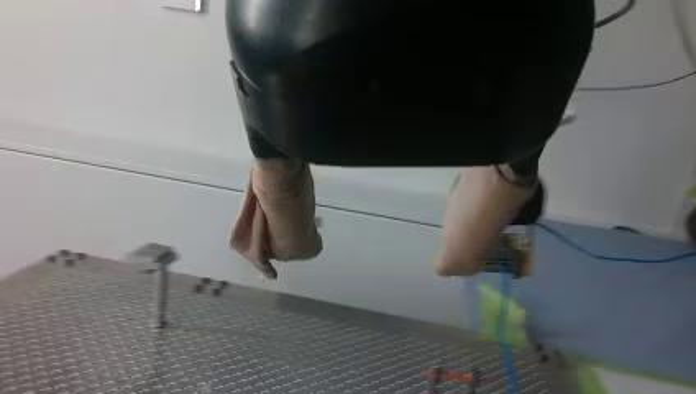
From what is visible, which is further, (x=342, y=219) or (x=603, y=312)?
(x=342, y=219)

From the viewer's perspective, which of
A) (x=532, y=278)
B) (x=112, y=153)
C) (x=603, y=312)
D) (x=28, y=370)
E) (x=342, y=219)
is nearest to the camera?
(x=28, y=370)

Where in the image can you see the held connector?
(514, 250)

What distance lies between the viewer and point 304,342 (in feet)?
2.191

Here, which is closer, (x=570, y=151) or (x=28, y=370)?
(x=28, y=370)

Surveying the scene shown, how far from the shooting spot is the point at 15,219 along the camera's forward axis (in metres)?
1.296

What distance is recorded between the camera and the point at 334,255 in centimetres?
122.9

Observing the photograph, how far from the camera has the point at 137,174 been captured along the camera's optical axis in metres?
1.235

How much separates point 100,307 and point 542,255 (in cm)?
85.4

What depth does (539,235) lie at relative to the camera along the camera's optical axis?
46.65 inches

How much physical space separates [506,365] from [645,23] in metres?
1.000

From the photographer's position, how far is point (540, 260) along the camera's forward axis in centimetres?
105.8

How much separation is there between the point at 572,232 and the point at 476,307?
52.8 centimetres

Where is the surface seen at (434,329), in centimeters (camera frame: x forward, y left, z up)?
(75.9, -12.2, -17.8)

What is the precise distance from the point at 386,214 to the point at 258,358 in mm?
659

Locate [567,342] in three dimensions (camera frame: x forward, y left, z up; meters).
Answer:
(0.785, -0.334, -0.203)

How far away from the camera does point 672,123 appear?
50.61 inches

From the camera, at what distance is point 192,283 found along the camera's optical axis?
2.546 ft
